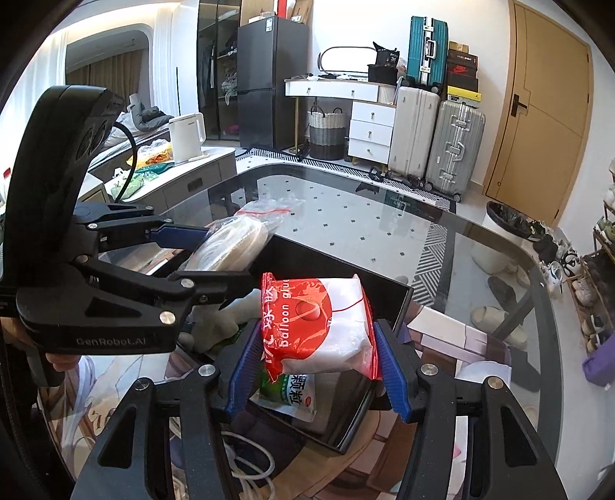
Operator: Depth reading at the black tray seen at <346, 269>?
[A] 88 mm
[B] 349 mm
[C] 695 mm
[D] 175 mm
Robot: D
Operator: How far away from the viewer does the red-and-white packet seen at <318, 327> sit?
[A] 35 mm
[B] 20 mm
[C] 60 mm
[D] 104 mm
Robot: D
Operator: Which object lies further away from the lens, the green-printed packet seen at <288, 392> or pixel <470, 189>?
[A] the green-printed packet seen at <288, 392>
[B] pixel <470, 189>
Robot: B
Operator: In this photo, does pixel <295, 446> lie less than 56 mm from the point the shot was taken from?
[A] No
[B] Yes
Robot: A
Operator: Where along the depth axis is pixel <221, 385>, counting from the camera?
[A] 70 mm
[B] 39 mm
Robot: A
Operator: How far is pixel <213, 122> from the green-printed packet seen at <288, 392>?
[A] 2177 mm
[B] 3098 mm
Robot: B
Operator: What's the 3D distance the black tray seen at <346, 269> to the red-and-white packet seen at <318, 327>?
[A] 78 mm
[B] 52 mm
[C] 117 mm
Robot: A
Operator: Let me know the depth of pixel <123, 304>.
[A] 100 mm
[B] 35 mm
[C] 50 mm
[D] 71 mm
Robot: D
